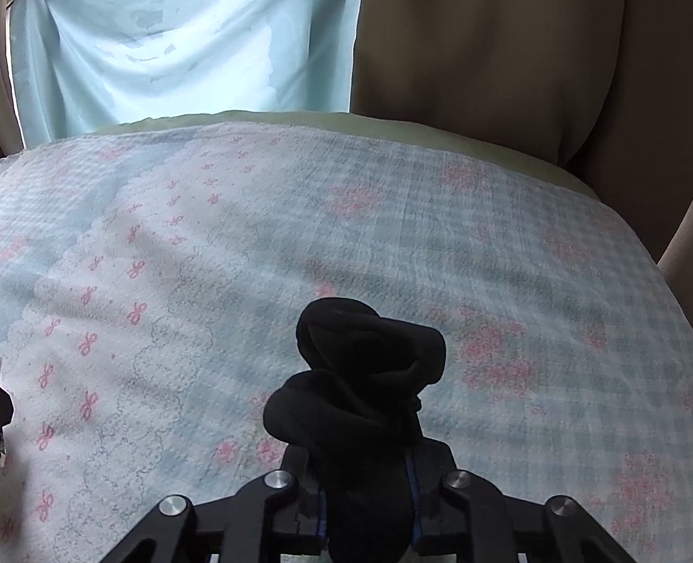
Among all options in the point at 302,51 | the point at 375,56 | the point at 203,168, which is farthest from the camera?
the point at 302,51

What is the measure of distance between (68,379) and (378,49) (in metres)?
0.52

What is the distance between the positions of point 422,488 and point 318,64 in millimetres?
744

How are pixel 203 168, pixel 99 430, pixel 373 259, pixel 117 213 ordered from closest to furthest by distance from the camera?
1. pixel 99 430
2. pixel 373 259
3. pixel 117 213
4. pixel 203 168

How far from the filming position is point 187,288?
0.613 feet

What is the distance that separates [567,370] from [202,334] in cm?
18.9

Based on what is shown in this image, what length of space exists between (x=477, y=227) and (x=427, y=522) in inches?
8.44

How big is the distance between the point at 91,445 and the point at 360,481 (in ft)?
0.43

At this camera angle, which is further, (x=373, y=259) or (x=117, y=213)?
(x=117, y=213)

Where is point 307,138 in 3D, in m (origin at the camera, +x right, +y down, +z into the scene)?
(-0.043, -0.154, 0.350)

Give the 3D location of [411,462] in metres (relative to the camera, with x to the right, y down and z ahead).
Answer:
(0.018, 0.049, 0.085)

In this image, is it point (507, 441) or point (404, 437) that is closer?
point (404, 437)

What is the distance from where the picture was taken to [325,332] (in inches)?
4.13

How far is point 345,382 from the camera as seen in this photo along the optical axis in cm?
10.0

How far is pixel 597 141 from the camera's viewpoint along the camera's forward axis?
37.4 centimetres

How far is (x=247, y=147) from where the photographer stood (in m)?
0.34

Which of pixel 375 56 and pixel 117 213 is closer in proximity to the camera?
pixel 117 213

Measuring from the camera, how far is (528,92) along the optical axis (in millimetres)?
367

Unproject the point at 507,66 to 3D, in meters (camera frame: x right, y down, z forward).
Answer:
(0.203, -0.292, 0.356)

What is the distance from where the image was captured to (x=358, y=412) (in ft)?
0.31

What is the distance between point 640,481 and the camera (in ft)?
0.32

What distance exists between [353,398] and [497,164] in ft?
1.15

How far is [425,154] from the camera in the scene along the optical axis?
33.4 cm
